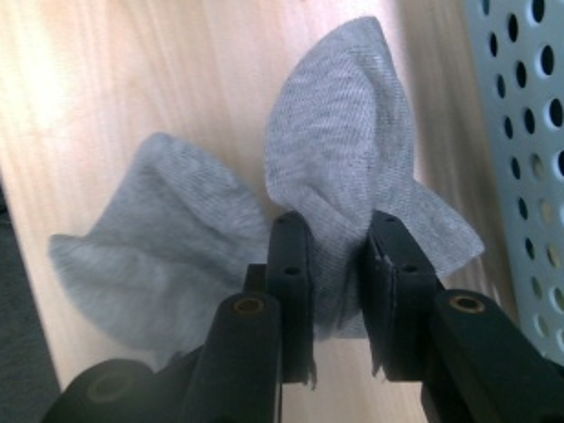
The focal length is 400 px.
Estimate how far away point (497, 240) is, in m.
0.169
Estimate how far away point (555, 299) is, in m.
0.137
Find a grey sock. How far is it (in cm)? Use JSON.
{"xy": [151, 270], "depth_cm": 13.4}
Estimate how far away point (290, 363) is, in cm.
7.9
